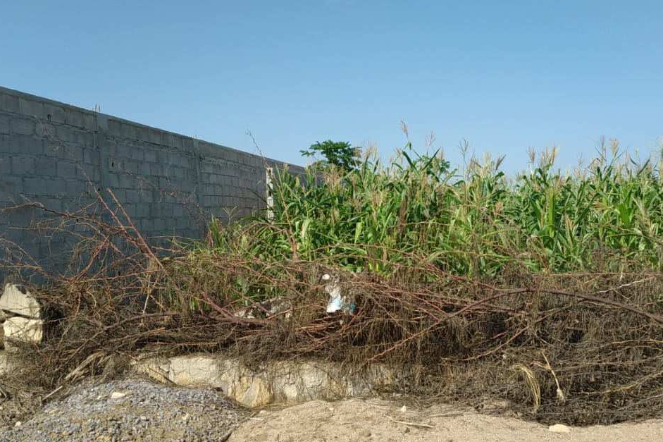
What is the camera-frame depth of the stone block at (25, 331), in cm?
514.8
